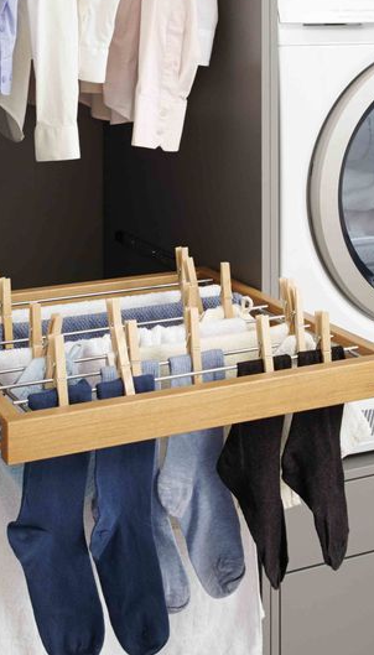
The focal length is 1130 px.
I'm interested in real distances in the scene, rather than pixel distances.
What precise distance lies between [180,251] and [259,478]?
487 mm

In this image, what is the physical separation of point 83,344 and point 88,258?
3.30 feet

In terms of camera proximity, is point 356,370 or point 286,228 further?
point 286,228

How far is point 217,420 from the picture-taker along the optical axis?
147 centimetres

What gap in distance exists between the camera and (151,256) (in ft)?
7.77

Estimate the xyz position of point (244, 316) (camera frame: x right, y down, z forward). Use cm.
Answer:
(9, -2, 180)

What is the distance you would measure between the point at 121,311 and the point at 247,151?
38 cm

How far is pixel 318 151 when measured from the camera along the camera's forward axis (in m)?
1.97

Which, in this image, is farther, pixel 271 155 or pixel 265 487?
pixel 271 155

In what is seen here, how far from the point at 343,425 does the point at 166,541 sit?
312mm

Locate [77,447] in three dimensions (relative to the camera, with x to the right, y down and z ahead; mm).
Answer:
(-133, 144, 1373)

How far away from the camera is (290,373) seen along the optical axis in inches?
59.6

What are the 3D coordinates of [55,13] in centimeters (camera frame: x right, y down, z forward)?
(-21, -51, 178)

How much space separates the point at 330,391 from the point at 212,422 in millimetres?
181

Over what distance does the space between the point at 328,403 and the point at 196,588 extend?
1.29 feet

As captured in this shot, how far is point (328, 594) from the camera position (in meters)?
2.12

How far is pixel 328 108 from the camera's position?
1.98 metres

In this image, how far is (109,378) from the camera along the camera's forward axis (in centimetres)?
152

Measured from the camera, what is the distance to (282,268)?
1.99 meters

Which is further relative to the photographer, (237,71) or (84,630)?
(237,71)

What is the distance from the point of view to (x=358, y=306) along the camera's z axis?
2074 millimetres
